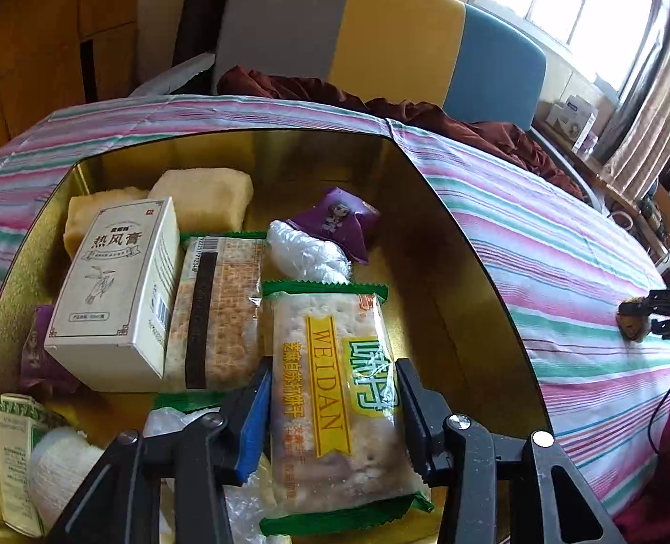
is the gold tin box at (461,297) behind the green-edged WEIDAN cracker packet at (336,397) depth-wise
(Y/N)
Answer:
Y
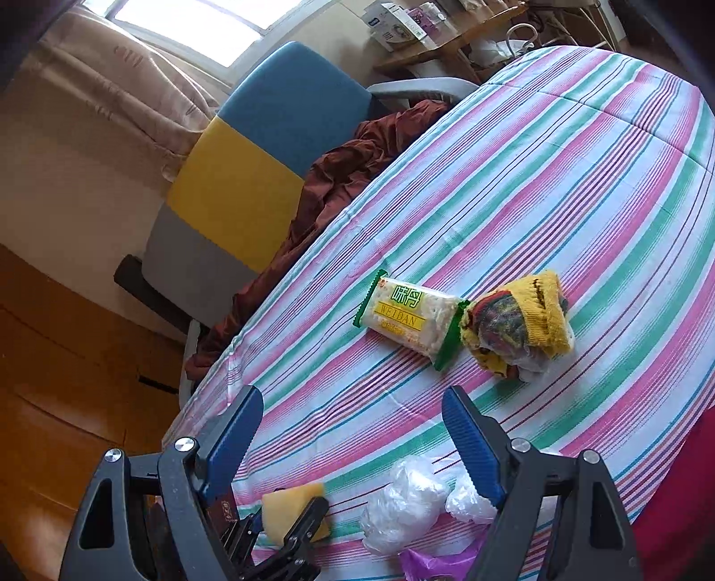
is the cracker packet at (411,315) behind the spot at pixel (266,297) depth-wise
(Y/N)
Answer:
N
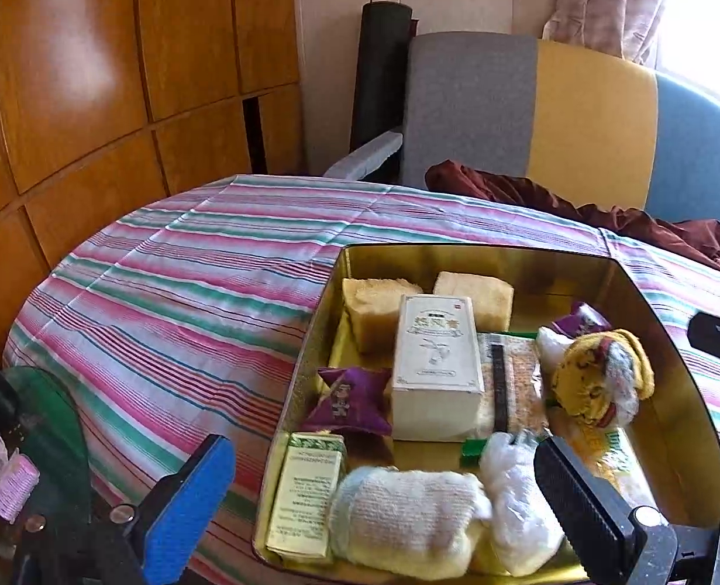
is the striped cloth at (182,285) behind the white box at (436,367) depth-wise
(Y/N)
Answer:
Y
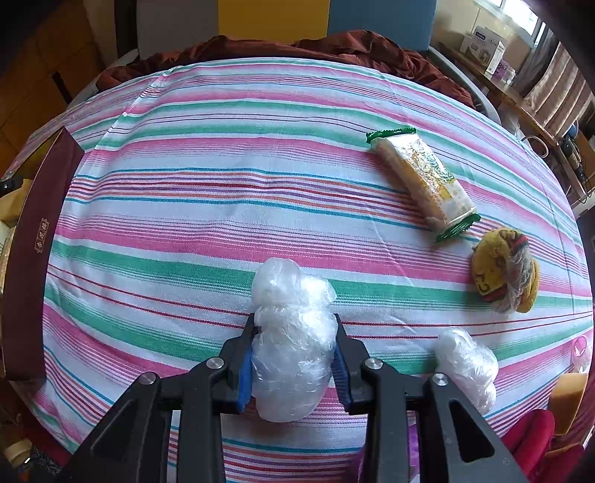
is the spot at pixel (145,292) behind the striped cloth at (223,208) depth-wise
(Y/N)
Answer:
N
